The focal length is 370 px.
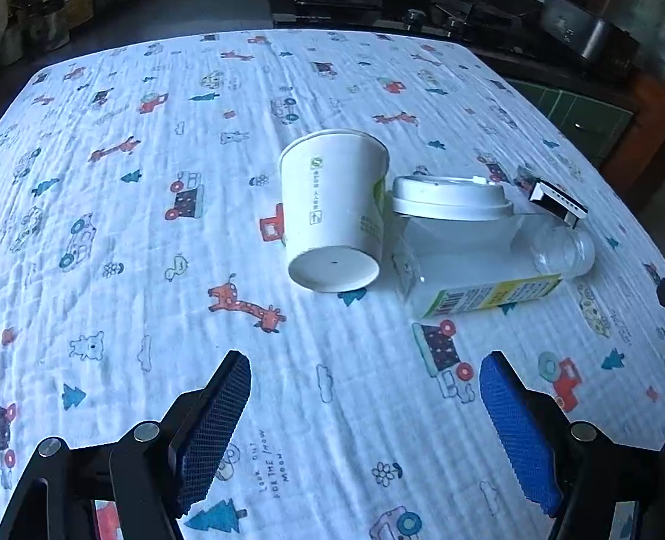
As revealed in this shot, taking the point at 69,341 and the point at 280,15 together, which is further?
the point at 280,15

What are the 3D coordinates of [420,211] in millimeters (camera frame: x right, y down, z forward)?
(52, -35, 215)

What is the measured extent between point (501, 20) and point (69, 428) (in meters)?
1.15

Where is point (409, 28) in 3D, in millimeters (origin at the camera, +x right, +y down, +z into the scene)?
(156, -524, 666)

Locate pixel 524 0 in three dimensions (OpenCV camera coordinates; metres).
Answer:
(0.677, -0.985, 0.944)

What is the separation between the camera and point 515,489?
0.531ft

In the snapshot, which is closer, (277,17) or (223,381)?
(223,381)

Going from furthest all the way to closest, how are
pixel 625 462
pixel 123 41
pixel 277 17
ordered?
1. pixel 277 17
2. pixel 123 41
3. pixel 625 462

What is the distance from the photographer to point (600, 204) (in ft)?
1.10

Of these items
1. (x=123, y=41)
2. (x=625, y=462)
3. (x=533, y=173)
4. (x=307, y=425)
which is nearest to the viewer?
(x=625, y=462)

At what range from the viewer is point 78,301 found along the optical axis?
200 mm

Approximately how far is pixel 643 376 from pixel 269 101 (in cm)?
43.3

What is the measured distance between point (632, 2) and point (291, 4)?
3.864 ft

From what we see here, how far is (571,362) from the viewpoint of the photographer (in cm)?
21.3

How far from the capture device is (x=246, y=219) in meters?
0.25

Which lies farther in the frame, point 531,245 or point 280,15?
point 280,15

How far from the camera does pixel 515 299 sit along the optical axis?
0.23 meters

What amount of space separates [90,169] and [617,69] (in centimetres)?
122.5

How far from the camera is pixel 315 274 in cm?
20.9

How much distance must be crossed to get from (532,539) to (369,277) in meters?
0.18

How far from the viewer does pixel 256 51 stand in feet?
1.43

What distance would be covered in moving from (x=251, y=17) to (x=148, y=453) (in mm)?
721

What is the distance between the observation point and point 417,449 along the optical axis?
0.575 ft
